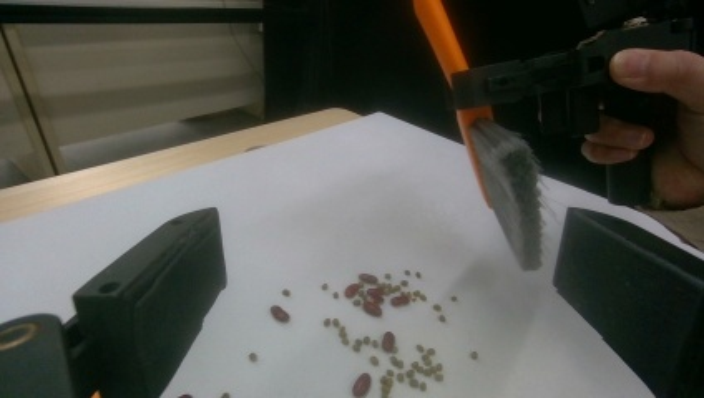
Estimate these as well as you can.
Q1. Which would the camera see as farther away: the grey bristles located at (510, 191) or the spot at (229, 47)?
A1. the spot at (229, 47)

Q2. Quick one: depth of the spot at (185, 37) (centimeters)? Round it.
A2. 137 cm

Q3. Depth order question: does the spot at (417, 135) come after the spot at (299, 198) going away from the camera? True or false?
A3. true

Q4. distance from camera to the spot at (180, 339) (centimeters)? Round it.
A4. 7 cm

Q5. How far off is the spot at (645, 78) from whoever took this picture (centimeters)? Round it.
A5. 19 cm

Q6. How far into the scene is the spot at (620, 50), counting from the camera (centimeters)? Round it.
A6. 19 cm

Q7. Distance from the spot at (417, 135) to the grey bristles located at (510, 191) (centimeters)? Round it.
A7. 41 cm

